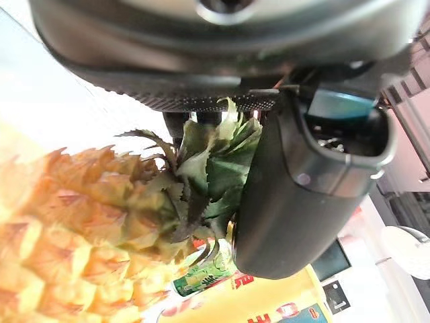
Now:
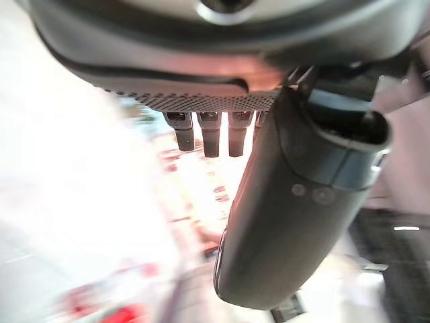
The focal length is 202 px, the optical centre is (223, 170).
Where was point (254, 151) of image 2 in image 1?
moved
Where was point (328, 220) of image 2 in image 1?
on the gripper
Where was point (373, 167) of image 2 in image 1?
on the gripper
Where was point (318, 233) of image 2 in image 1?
on the gripper
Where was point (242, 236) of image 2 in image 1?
on the gripper
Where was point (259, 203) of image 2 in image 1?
on the gripper
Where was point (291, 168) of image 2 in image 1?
on the gripper
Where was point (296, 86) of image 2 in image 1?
on the gripper
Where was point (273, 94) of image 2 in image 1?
on the gripper
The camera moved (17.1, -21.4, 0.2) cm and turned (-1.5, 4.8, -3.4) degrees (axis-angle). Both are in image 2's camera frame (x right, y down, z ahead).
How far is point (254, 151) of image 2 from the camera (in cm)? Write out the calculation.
Same point in image 1: it moved, so can't triangulate
Estimated depth ≈ 6.7 cm
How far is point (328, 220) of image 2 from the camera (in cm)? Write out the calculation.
Same point in image 1: it moves with the camera, so can't triangulate
Estimated depth ≈ 6.2 cm
